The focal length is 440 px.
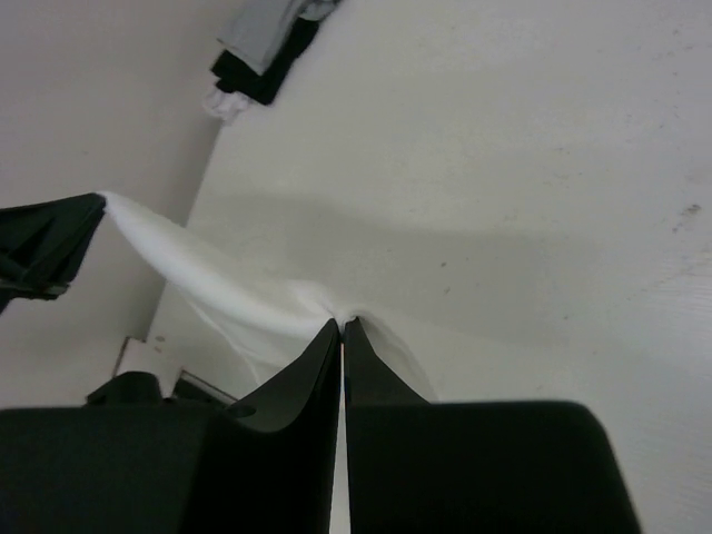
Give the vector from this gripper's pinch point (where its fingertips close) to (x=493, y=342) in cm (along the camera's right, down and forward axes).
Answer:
(12.1, 4.2, 22.5)

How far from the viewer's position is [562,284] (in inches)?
13.91

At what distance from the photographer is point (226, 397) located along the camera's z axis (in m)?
0.565

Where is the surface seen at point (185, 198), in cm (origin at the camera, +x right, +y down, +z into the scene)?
(-33.2, -13.9, 83.7)

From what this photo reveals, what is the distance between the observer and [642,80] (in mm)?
360

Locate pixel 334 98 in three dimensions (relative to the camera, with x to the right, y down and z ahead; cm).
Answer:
(-3.3, -24.3, 61.5)

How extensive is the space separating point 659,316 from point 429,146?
27.8 centimetres

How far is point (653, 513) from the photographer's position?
0.278 m

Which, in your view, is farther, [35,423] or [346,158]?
[346,158]

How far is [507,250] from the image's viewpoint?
1.279 feet

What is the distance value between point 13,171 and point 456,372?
0.682m

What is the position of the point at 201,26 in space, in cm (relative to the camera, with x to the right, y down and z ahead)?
(-29.6, -46.5, 82.2)

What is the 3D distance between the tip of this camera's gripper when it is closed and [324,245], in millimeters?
394

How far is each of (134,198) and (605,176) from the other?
2.388 ft

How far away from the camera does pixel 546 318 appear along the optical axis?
0.353 m

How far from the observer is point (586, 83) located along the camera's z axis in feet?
1.276

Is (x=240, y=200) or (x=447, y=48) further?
(x=240, y=200)

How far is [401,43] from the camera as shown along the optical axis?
56.1 centimetres

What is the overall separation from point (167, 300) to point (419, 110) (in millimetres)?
513

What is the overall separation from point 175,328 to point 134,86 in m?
0.422

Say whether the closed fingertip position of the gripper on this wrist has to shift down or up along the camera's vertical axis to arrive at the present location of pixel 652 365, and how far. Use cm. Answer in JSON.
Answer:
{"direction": "down", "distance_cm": 4.6}

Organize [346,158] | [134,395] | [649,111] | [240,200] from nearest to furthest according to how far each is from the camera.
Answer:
1. [649,111]
2. [134,395]
3. [346,158]
4. [240,200]

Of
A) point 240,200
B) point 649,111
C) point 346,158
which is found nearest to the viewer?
point 649,111

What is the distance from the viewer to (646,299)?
0.314 metres

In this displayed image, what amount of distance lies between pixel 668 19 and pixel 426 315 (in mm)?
324

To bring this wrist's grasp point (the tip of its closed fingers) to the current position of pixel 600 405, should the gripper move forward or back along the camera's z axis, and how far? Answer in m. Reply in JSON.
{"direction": "forward", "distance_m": 0.163}

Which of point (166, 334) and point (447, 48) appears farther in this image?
point (166, 334)
